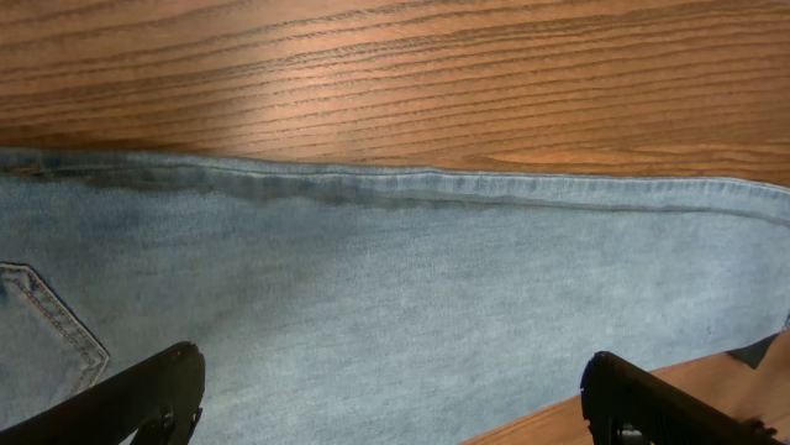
Gripper needs clearance from the stitched back pocket @ x=51, y=323. Right or left?

right

where is the stitched back pocket @ x=51, y=323 relative to the jeans @ x=395, y=297 in camera left/right, up/down, forward/back terms? Answer in centimetres.

18.0 left / 0.1 down / 7.1 back

